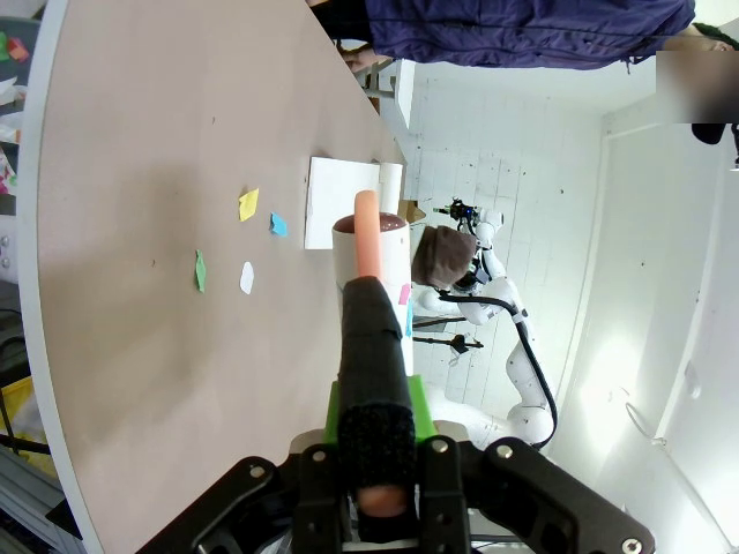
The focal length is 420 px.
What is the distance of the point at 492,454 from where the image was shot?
0.101 m

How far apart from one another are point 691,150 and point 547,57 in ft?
8.369

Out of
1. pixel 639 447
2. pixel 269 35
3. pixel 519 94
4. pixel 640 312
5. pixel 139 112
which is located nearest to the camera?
pixel 139 112

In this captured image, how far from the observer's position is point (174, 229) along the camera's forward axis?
0.679 ft

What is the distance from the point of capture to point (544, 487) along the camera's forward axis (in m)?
0.086

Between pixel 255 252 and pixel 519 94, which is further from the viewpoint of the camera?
pixel 519 94

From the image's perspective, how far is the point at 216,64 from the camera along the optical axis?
21.1 centimetres

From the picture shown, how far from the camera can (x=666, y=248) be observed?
99.63 inches

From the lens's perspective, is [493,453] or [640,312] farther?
[640,312]

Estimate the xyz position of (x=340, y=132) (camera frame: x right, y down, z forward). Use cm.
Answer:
(-5.1, -22.9, 54.1)

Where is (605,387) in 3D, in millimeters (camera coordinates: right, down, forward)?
(2000, 778, 3230)

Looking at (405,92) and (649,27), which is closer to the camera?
(649,27)

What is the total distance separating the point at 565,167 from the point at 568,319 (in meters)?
1.570

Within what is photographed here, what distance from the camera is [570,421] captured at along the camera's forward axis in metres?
3.814

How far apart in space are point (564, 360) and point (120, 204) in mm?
4585

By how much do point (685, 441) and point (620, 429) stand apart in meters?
0.841

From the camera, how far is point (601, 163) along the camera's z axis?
12.218 ft

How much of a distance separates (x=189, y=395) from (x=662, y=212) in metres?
3.368

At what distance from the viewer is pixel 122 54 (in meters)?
0.133

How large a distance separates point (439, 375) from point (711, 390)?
264.3cm

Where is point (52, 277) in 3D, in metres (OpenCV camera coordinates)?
(-0.123, -0.008, 0.124)

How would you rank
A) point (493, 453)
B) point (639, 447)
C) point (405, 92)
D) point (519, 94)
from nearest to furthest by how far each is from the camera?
point (493, 453) → point (405, 92) → point (639, 447) → point (519, 94)

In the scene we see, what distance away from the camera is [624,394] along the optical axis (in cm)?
287.5
